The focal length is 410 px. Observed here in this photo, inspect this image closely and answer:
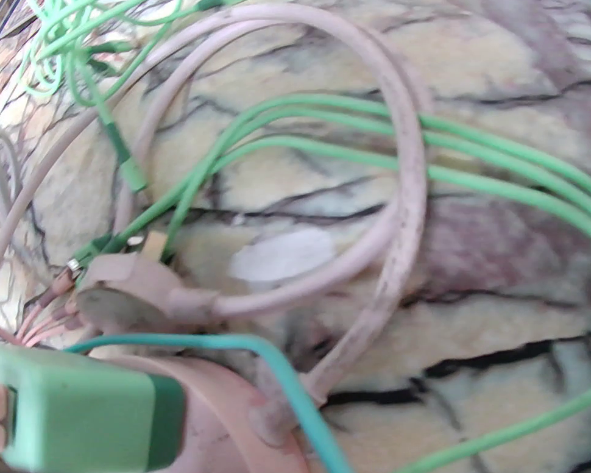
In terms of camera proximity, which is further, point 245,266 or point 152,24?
point 152,24

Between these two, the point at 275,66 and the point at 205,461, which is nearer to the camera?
the point at 205,461

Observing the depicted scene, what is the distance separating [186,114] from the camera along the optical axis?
6.56 inches

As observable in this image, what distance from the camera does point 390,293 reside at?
0.333ft

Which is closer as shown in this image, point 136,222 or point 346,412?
point 346,412

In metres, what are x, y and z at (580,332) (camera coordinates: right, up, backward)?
(0.074, -0.022, -0.081)

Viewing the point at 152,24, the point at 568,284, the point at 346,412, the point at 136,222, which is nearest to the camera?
the point at 568,284

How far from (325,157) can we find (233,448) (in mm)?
90

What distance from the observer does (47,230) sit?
0.206 m

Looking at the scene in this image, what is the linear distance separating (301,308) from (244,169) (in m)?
0.054

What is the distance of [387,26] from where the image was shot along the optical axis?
0.424 ft

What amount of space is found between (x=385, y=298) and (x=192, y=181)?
8.6cm

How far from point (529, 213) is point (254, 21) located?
0.440 ft

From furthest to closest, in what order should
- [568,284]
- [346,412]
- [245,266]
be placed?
[245,266], [346,412], [568,284]

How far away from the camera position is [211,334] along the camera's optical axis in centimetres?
13.0

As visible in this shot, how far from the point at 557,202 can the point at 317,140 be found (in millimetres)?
78

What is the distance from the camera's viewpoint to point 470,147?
107mm

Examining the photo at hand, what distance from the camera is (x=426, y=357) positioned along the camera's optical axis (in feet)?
0.329

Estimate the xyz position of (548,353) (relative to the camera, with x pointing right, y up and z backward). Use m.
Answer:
(0.065, -0.027, -0.085)

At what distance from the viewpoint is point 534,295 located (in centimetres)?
9.0

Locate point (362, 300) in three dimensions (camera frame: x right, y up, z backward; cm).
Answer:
(1.9, -1.7, -11.3)

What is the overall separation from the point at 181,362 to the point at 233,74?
114 mm

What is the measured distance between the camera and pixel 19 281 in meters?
0.216
